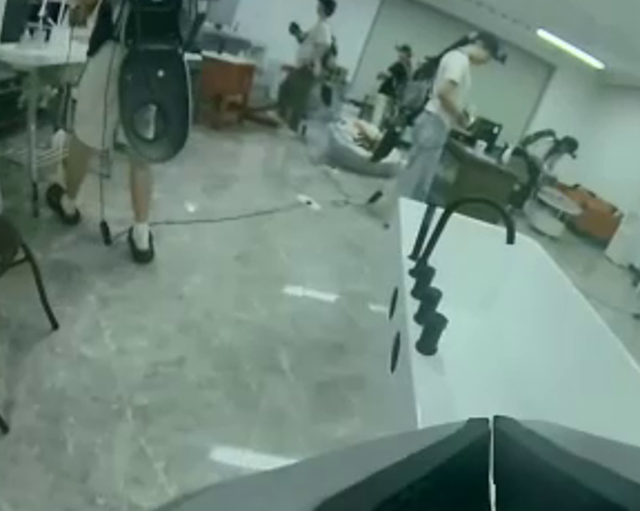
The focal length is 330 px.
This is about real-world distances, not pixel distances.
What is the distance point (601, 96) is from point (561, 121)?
1.049 meters

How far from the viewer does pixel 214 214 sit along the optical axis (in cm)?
222.3

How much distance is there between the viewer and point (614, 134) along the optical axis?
12.144ft

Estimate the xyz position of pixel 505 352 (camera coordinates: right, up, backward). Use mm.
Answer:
(772, -440, -1278)

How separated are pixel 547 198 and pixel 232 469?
4.154 m

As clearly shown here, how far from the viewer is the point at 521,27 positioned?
12.847ft

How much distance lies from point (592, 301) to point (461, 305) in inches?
69.30

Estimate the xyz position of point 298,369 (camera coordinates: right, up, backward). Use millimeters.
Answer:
(-94, -422, -1295)

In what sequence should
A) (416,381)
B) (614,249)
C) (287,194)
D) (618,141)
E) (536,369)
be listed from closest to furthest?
1. (416,381)
2. (536,369)
3. (287,194)
4. (614,249)
5. (618,141)

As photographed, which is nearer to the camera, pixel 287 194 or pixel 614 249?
pixel 287 194

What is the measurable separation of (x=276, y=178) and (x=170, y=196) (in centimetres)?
90.2

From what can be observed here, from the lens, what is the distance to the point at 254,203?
96.68 inches

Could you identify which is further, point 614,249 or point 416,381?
point 614,249

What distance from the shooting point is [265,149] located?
356.8 cm

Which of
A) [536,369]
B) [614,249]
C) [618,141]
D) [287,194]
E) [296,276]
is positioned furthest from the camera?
[618,141]

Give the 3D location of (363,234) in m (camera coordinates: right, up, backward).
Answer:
(0.289, 0.146, -2.366)

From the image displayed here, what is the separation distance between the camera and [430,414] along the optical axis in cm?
52.4

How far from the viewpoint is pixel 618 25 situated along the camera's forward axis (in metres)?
2.359

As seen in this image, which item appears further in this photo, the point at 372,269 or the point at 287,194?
the point at 287,194

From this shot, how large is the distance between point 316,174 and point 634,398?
3.010 metres

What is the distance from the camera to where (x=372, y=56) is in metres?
4.968

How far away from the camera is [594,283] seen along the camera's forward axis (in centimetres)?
253.2

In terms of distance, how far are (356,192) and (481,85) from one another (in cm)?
331.8
